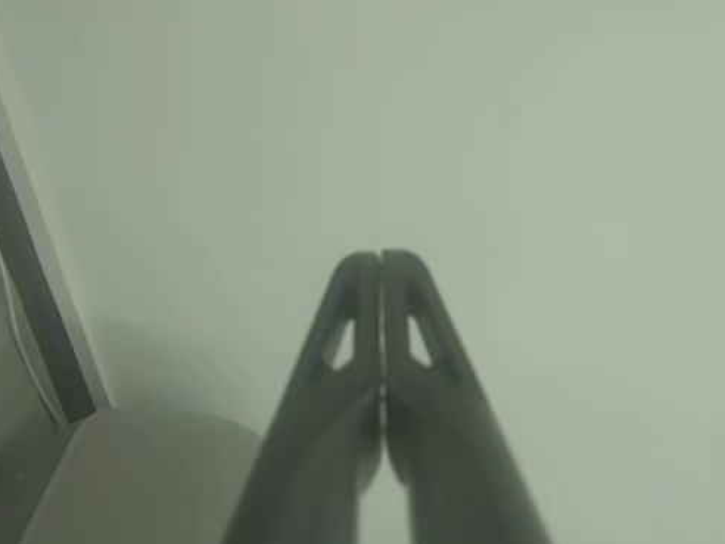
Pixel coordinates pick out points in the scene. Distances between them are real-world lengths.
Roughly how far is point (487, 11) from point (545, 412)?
0.533 meters

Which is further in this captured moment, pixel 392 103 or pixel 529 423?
pixel 529 423

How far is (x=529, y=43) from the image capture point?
686mm

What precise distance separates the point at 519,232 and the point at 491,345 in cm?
16.6

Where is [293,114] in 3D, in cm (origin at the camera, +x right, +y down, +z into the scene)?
(-7.0, -16.6, 75.1)

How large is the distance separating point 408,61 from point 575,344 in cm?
41.3

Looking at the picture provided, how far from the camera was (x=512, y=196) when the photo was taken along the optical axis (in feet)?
2.571

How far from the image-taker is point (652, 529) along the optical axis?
1060mm

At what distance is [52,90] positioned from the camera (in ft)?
2.500

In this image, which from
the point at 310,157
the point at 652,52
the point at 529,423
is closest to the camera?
the point at 652,52

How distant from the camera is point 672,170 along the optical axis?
749 millimetres

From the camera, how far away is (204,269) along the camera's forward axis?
2.879 ft

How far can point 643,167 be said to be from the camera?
750mm

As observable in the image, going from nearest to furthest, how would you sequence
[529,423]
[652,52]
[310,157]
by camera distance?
[652,52], [310,157], [529,423]

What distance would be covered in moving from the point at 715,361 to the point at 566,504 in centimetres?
31.1

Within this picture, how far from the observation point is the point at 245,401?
99.9 centimetres

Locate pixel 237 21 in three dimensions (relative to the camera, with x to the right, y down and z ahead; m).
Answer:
(-0.121, -0.247, 0.699)

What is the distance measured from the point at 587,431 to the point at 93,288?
0.664 meters

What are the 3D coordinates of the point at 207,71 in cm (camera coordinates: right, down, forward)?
(-15.8, -20.6, 73.3)

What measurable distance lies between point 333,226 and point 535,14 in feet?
1.045

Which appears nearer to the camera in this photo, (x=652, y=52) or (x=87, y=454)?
(x=652, y=52)

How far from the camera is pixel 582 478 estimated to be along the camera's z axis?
3.327 feet
